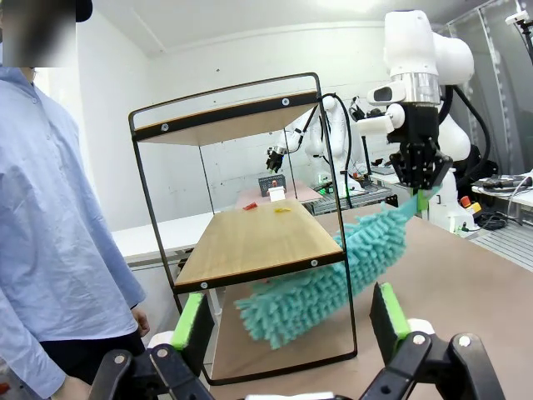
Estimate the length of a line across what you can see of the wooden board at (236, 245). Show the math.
Real size: about 19.3 cm
Endpoints: (190, 255), (323, 228)
Size in pixels = sqrt((323 - 190)^2 + (255 - 228)^2) = 136 px
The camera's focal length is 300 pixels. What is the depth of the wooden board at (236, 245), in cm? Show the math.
Depth = focal length * real size / size in pixels = 300 * 19.3 / 136 = 42.6 cm
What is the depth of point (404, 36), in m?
0.401
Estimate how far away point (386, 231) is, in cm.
42.1
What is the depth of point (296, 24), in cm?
345.0
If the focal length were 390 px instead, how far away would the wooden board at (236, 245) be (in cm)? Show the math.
Depth = focal length * real size / size in pixels = 390 * 19.3 / 136 = 55.3 cm
